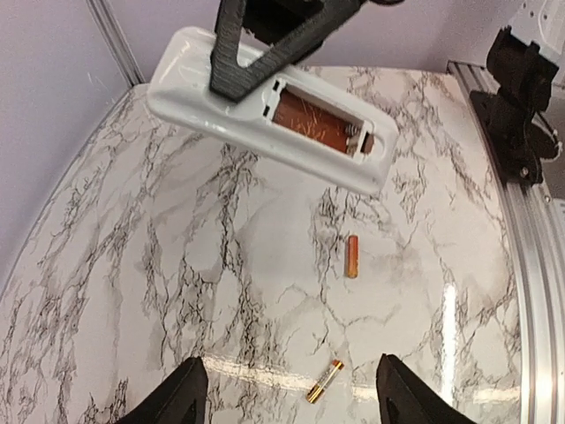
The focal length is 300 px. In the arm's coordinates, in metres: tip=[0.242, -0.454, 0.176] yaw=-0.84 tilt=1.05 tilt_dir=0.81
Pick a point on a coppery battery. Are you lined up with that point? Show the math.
Coppery battery: at (336, 366)
Spot straight below the gripper: (318, 392)
Error right in the image ≈ 0.017 m
Error up in the image ≈ 0.022 m
Image right, in the arm's axes = (cos(yaw), sin(yaw)) = (cos(-0.84), sin(-0.84)) = (0.667, -0.745)
Image up, in the arm's axes = (-sin(yaw), cos(yaw)) = (0.745, 0.667)
Move = error right × image right + error up × image up = 0.017 × (0.667, -0.745) + 0.022 × (0.745, 0.667) = (0.028, 0.002) m
Goal = tip + move = (0.242, -0.454) + (0.028, 0.002) = (0.270, -0.452) m
Length of the move = √(0.028² + 0.002²) = 0.028 m
Lined up (within 0.02 m)? 0.028 ≥ 0.02, so no
